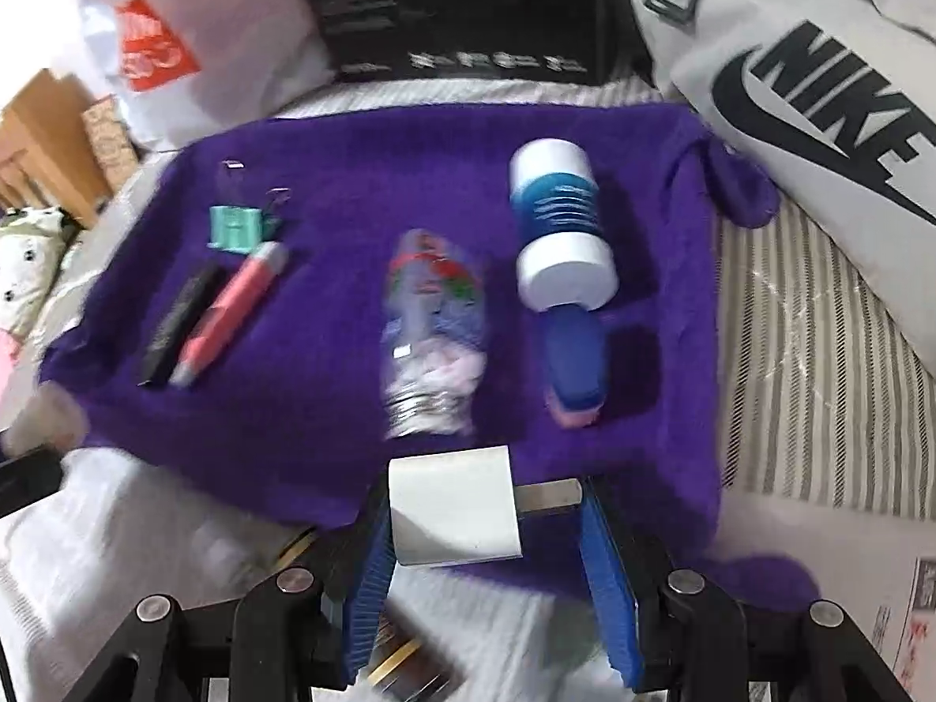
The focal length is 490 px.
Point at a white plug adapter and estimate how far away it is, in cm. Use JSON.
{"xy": [455, 506], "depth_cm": 10.3}
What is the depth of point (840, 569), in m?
0.128
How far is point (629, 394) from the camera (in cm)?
17.6
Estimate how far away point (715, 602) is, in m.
0.068
